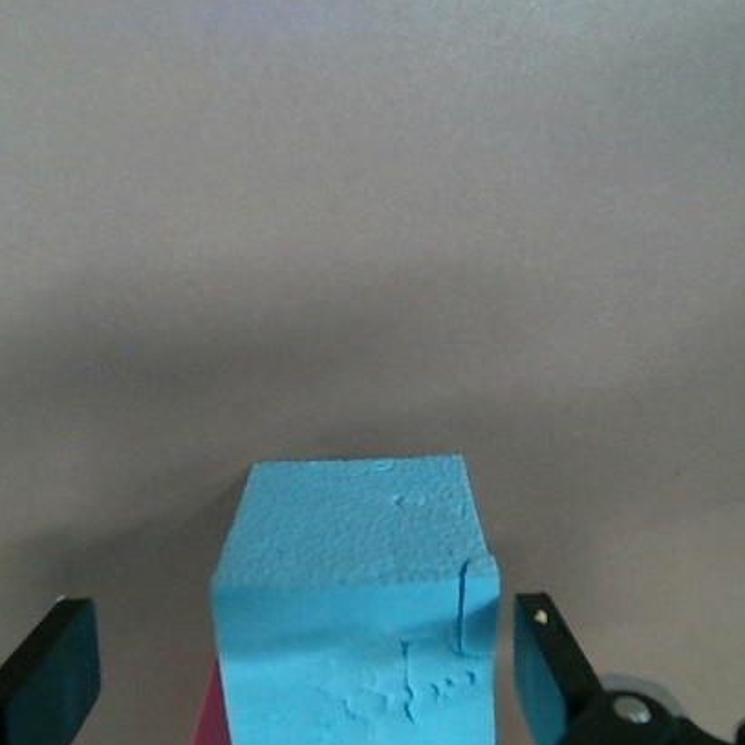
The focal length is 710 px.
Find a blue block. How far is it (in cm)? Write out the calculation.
Location: (356, 586)
Opposite edges: (215, 619), (496, 619)
Span in pixels = 496 − 215 = 281 px
Physical span ≈ 5.6 cm
Depth = focal length × physical span ÷ span in pixels = 710 × 5.6 ÷ 281 = 14.1 cm
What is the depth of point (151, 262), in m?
0.184
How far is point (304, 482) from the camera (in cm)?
18.3
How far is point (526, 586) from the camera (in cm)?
20.6
